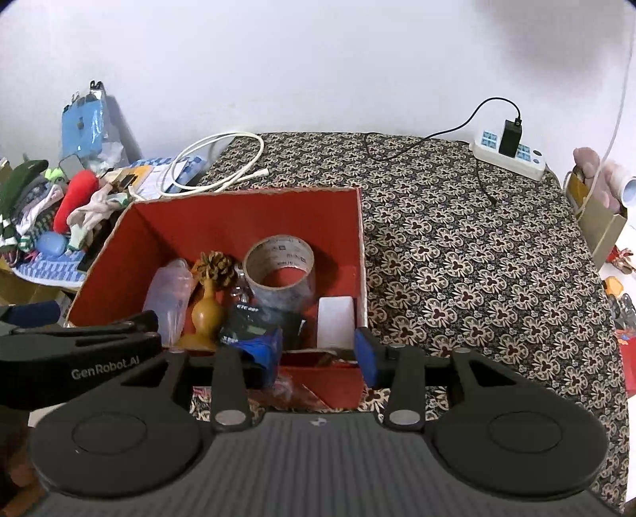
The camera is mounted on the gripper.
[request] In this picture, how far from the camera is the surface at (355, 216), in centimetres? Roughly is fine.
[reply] 32
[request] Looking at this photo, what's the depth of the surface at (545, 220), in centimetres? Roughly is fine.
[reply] 42
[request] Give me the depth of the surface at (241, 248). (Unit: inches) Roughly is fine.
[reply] 15
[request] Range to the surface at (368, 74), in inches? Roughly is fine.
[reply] 21
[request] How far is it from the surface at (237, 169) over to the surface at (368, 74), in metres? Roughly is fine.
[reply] 0.34
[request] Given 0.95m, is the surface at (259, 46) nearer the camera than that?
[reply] Yes.
